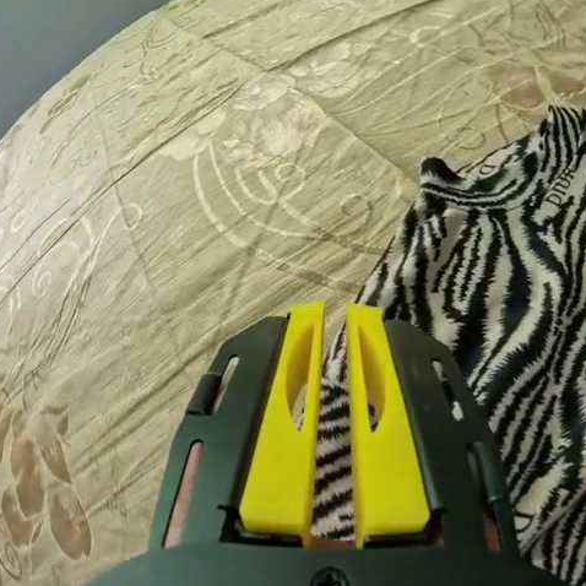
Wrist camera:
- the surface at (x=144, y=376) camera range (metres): 0.301
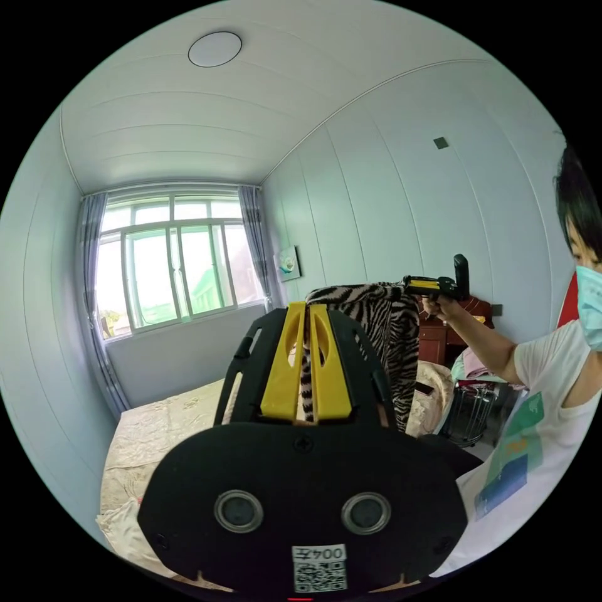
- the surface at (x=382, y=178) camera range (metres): 1.413
